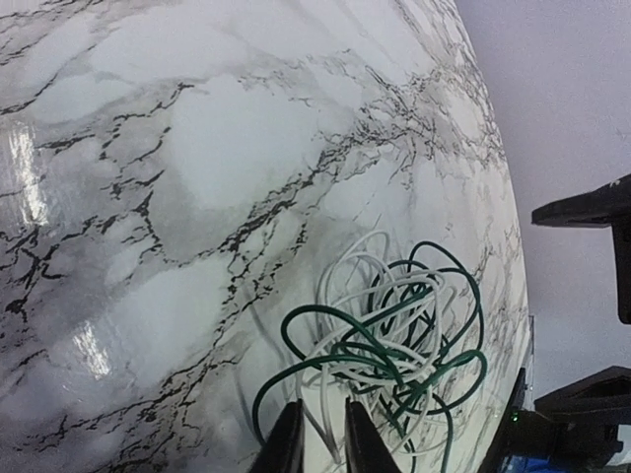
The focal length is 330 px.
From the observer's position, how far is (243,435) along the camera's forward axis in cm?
9.2

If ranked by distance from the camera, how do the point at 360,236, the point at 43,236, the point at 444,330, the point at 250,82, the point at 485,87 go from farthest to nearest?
the point at 485,87 > the point at 444,330 > the point at 360,236 > the point at 250,82 > the point at 43,236

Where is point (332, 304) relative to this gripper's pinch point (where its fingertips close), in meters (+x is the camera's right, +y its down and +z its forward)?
(0.003, -0.030, 0.033)

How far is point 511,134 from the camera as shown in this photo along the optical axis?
1.277ft

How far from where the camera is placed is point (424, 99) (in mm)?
208

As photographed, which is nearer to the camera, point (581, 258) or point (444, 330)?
point (444, 330)

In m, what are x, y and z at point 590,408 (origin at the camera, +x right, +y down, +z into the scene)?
(0.299, 0.184, 0.255)

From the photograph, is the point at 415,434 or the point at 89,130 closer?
the point at 89,130

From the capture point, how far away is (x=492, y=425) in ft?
0.949

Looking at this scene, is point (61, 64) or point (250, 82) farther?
point (250, 82)

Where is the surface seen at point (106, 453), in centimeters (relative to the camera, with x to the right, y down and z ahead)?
(-5.6, 5.5, 6.2)

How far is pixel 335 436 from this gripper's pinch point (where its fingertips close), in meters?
0.040

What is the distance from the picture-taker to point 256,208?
0.344 ft

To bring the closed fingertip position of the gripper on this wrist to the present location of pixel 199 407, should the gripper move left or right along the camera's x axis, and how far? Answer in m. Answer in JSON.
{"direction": "left", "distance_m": 0.036}

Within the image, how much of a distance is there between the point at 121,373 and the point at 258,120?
89 mm

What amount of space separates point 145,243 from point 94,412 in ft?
0.152

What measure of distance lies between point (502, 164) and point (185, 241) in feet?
1.267

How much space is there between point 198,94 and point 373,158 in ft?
0.291

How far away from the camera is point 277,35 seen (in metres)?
0.116

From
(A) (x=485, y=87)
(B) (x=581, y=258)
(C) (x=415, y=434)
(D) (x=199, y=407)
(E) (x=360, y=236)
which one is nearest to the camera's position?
(D) (x=199, y=407)

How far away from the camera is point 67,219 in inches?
2.51

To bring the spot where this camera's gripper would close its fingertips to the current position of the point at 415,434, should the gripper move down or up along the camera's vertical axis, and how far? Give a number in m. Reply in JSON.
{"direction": "down", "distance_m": 0.058}

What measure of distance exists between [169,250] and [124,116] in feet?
0.128

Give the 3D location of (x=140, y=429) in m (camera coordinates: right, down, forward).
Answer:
(-0.048, 0.050, 0.070)

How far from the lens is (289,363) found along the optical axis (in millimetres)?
109

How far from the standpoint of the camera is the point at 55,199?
0.202 feet

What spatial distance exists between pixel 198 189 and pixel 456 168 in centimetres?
20.3
